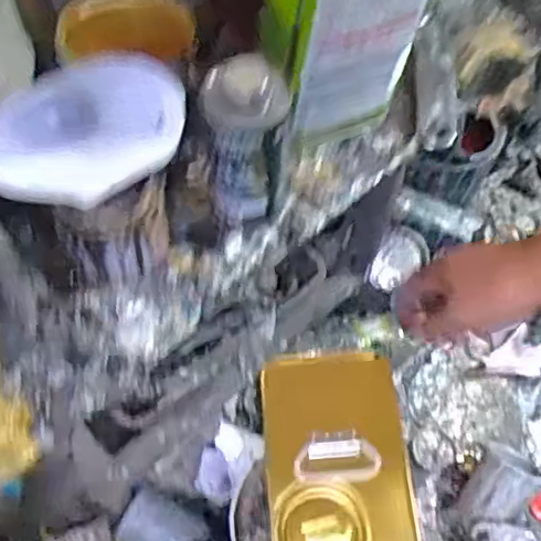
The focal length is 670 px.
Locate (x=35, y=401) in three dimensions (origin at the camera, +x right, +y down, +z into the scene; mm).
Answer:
(-144, 80, 408)

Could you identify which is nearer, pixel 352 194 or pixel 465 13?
pixel 352 194

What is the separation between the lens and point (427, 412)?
0.990 m

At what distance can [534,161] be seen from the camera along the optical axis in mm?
1142

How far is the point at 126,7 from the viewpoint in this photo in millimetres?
461

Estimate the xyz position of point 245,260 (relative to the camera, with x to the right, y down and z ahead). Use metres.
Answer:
(-0.018, -0.007, 0.471)

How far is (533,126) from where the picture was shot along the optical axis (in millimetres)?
1074

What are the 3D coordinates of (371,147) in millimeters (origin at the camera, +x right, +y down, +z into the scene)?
(80, -97, 528)

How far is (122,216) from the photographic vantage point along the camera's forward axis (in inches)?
15.73

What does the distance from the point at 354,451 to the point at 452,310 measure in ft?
0.423

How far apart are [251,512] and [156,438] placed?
0.511ft

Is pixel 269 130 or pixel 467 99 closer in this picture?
pixel 269 130

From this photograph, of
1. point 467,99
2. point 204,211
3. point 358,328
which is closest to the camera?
point 204,211

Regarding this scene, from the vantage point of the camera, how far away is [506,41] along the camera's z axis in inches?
21.80

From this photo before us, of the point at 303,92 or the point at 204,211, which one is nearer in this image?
the point at 303,92

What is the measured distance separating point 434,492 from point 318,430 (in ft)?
1.601

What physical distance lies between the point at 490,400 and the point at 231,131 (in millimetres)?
752

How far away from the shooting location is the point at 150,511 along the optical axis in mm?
851

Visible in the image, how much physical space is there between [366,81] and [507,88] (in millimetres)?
153

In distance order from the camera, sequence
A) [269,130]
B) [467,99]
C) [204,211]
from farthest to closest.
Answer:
[467,99] → [204,211] → [269,130]

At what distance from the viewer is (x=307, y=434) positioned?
0.518 m

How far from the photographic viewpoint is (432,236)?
1005mm

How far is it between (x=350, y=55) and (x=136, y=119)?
148 millimetres
